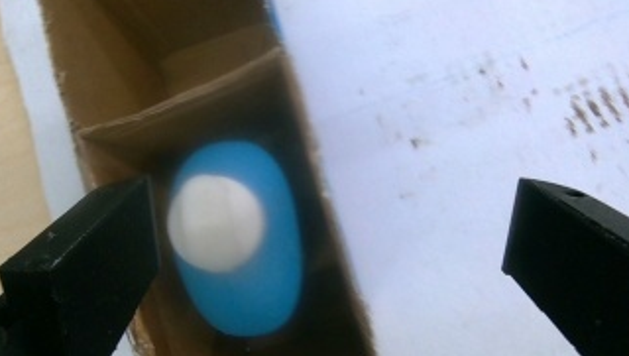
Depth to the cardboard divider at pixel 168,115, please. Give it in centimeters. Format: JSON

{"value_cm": 18.9}

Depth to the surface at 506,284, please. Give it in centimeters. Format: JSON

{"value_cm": 32.5}

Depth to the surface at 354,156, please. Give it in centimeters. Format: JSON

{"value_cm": 33.7}

